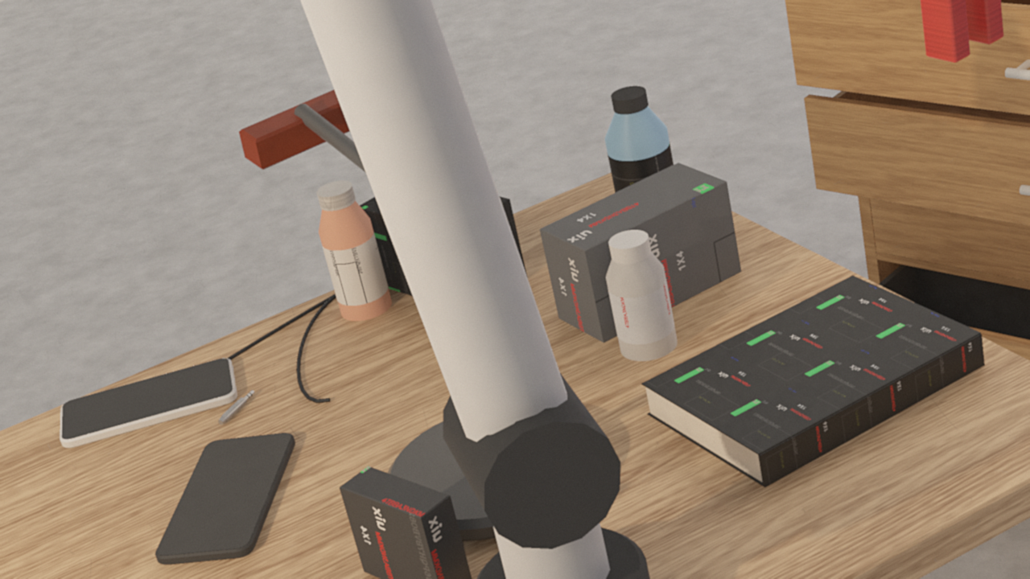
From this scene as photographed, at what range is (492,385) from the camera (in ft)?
3.405

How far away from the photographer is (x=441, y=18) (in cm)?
467.8

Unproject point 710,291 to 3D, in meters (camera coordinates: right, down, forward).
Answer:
(0.157, 0.002, 1.490)

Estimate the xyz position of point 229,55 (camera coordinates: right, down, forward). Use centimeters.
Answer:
(-73.2, -60.2, 476.0)

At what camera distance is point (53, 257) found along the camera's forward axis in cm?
383.4

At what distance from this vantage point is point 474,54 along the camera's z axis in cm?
440.3

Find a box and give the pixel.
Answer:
(403,528)

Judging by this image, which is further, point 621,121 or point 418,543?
point 621,121

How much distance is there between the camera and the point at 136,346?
11.141 ft

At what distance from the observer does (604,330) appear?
144.6 centimetres

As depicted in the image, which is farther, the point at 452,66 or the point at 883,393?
the point at 883,393

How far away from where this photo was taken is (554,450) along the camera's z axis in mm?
1049

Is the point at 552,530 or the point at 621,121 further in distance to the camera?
the point at 621,121

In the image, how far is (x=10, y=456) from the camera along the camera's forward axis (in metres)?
1.481

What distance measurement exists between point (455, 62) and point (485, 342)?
3.406m

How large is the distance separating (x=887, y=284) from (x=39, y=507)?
4.629 feet

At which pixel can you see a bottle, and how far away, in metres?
(352, 254), 1.538 metres

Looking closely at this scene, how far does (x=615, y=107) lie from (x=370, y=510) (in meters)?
0.500

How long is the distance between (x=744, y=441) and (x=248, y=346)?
1.631 ft
